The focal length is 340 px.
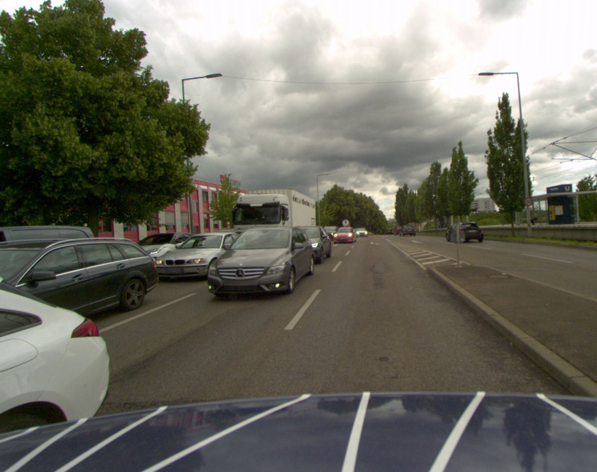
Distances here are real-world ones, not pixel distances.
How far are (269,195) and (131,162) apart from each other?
22.7 feet

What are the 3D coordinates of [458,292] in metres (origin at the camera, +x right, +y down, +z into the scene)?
(3.35, 1.20, 6.59)

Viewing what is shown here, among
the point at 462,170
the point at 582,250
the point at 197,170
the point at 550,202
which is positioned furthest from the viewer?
the point at 462,170

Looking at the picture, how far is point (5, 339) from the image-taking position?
2.35 m

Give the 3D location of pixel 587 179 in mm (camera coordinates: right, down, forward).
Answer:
(37871, -7256, 37455)

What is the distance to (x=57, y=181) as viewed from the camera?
13871mm

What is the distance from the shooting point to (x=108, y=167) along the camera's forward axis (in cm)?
1480

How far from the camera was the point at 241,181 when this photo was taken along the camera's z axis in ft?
187

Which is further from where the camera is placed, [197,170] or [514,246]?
[197,170]

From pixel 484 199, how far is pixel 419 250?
157 ft

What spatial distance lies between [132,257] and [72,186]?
7804mm

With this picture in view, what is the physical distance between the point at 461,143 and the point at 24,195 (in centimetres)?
3355

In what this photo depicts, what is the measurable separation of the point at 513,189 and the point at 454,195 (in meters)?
11.6

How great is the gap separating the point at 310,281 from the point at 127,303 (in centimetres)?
454

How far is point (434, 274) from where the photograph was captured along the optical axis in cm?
904

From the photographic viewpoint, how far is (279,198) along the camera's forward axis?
17.7 m

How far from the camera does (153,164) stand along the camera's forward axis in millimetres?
15685

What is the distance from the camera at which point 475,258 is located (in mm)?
12893

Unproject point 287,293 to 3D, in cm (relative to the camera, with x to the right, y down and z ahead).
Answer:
(-15, 126, 769)

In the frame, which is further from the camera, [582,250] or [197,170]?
[197,170]

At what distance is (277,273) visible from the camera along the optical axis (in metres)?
7.53

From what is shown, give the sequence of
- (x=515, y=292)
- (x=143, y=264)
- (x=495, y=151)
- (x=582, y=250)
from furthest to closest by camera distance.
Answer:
(x=495, y=151)
(x=582, y=250)
(x=143, y=264)
(x=515, y=292)

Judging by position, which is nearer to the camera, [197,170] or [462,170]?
[197,170]
